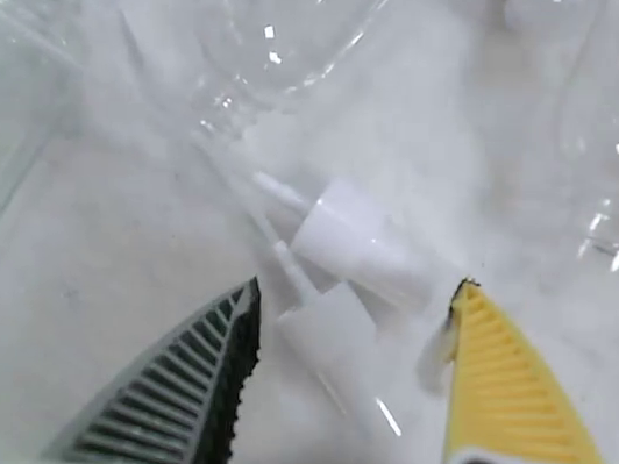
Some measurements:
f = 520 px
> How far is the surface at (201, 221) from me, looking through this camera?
15.6 centimeters.
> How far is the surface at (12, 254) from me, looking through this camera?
17.4 centimeters.
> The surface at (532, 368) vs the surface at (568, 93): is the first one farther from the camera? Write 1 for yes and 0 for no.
0
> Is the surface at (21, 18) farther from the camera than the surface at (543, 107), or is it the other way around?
The surface at (21, 18).
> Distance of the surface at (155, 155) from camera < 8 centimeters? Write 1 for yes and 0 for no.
0
